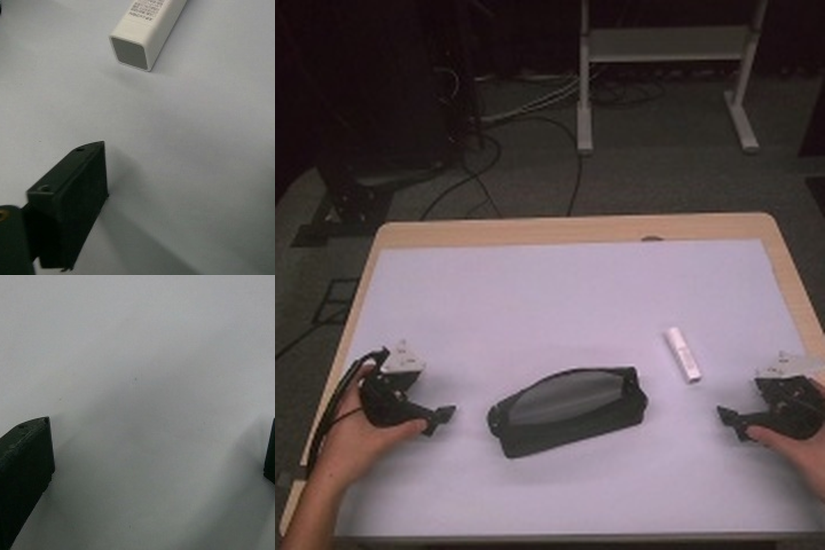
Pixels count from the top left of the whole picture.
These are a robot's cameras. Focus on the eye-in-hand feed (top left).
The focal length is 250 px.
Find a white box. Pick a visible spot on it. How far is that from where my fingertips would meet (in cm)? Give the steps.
Where the fingertips would meet: pixel (194, 151), depth ≈ 11.2 cm
White box: pixel (147, 29), depth ≈ 11.4 cm
Ahead = object depth − fingertip depth = 11.4 − 11.2 = 0.2 cm
Right of the fingertips ≈ -2.2 cm
Down from the fingertips ≈ -5.6 cm
Distance = √(ahead² + right² + down²) = √(0.2² + (-2.2)² + (-5.6)²) = 6.0 cm
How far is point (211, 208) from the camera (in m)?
0.100
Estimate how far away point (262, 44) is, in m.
0.136
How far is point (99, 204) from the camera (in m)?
0.084
